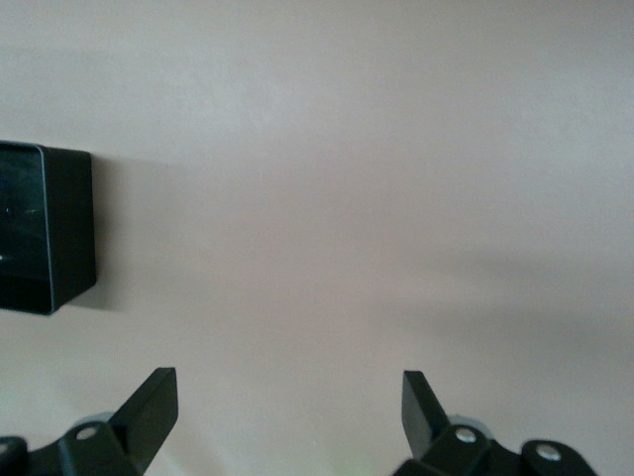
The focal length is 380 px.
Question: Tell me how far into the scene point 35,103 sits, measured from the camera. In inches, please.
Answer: 23.2 inches from the camera.

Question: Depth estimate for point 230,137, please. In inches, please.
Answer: The depth is 22.1 inches.

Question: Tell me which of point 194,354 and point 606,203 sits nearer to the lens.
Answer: Point 606,203, by the look of it.

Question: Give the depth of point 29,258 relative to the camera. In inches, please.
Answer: 25.1 inches, roughly.

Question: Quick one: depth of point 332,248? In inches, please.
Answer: I'd estimate 22.7 inches.

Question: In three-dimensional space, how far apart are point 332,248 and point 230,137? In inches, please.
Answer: About 8.8 inches, straight-line.

